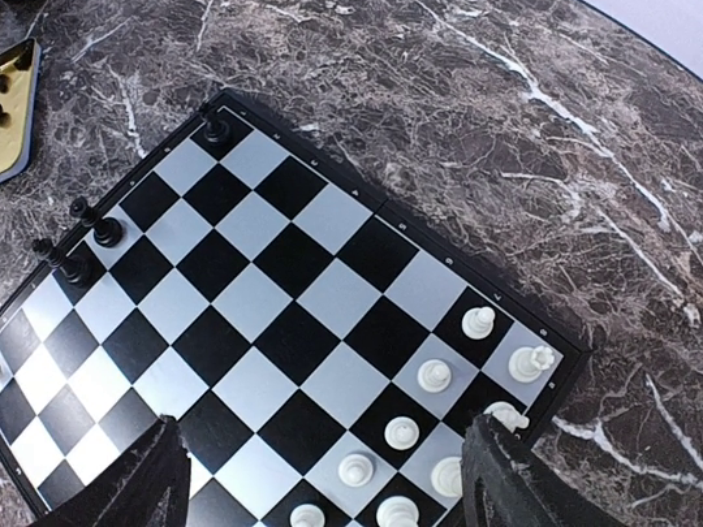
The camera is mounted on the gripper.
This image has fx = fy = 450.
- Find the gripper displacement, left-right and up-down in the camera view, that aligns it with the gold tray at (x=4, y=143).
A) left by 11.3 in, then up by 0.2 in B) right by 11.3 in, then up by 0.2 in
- A)
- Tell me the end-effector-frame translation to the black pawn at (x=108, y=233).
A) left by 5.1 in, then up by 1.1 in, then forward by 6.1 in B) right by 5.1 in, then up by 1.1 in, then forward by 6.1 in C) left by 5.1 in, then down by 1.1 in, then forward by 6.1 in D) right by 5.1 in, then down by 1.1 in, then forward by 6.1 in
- C)
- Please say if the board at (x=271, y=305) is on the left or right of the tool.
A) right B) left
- B)
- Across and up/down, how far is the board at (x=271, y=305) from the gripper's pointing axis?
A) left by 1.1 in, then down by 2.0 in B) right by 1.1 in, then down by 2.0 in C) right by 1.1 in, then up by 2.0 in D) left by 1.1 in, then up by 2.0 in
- A)
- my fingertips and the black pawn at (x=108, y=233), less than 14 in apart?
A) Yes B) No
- A)
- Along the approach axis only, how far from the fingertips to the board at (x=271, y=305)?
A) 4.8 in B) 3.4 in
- A)
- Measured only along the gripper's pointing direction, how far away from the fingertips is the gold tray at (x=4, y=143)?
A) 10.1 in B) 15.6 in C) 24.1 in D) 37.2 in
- A)
